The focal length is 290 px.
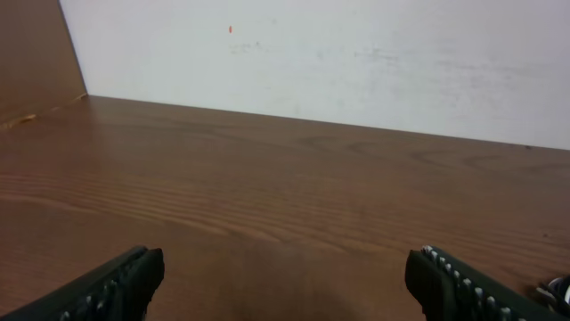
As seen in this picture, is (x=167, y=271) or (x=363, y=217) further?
(x=363, y=217)

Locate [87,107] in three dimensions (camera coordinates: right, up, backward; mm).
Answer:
(-423, 113, -607)

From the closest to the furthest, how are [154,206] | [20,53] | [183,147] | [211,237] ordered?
1. [211,237]
2. [154,206]
3. [183,147]
4. [20,53]

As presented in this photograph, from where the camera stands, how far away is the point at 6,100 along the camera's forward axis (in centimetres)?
50.9

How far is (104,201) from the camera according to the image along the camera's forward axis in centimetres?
36.3

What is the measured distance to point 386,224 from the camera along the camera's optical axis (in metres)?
0.36

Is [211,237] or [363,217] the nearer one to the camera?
[211,237]

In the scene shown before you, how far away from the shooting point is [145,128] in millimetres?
539

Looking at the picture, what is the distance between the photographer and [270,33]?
544 millimetres

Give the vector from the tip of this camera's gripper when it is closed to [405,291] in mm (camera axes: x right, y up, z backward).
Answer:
(117, -93, -186)

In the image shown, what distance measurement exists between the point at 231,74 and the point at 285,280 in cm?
44.4

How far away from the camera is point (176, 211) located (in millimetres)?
355

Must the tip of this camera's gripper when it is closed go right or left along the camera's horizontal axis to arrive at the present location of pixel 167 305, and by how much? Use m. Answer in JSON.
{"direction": "left", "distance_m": 0.105}

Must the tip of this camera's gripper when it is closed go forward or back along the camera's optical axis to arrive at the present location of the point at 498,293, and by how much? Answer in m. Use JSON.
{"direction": "back", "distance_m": 0.032}

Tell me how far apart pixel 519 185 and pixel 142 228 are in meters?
0.55

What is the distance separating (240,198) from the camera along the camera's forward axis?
1.260ft

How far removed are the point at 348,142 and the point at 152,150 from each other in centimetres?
34.4

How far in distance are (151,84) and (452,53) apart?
60.7 centimetres

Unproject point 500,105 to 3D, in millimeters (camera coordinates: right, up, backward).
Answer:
(413, 107, -553)

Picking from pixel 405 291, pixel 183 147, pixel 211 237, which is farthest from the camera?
pixel 183 147

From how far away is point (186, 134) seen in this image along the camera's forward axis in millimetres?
528

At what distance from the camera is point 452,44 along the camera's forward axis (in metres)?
0.51

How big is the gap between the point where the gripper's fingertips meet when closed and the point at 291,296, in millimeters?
197

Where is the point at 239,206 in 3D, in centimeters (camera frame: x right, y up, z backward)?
(-6.2, -5.8, -37.2)

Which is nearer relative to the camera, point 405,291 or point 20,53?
point 405,291

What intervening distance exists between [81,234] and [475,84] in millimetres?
661

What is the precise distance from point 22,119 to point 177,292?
518 millimetres
